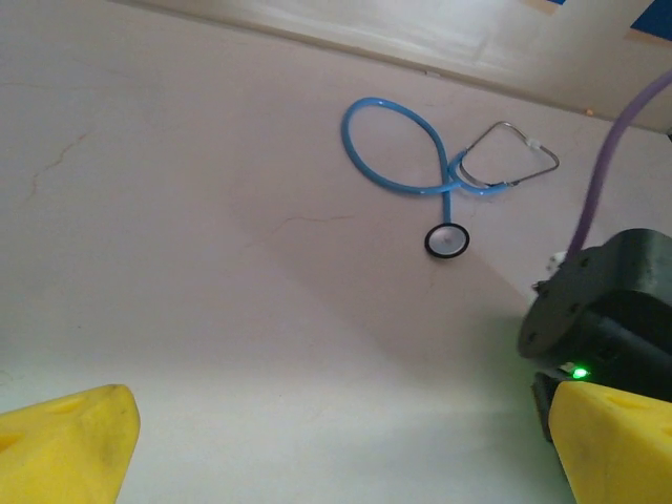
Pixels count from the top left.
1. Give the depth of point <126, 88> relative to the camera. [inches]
17.3 in
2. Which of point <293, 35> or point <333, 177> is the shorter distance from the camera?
point <333, 177>
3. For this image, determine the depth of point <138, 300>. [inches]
13.0 in
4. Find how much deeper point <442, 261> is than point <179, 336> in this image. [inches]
4.5 in
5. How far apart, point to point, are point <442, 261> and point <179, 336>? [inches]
10.6 in
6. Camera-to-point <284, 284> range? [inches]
14.7 in
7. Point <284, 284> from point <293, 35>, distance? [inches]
15.5 in
